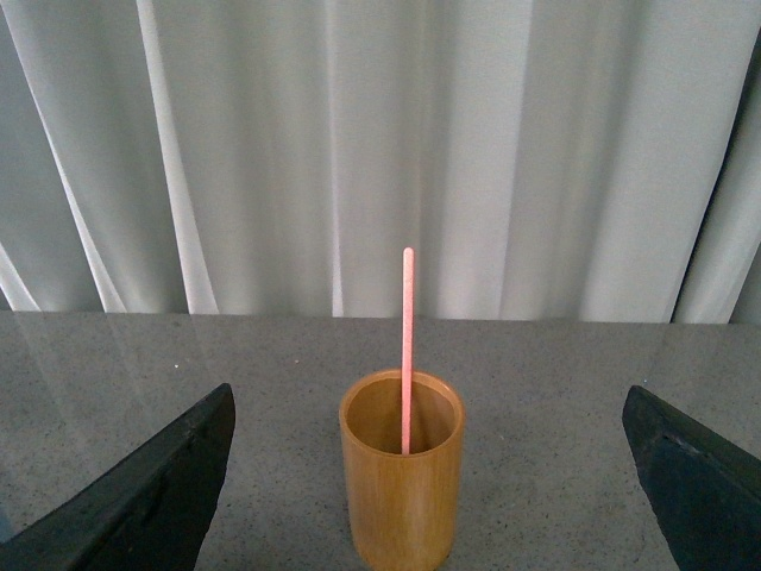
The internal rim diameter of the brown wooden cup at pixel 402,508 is 8 cm.
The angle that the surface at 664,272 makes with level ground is 88°.
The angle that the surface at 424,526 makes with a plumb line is 1°.
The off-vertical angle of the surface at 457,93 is 2°.
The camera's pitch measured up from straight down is 61°.
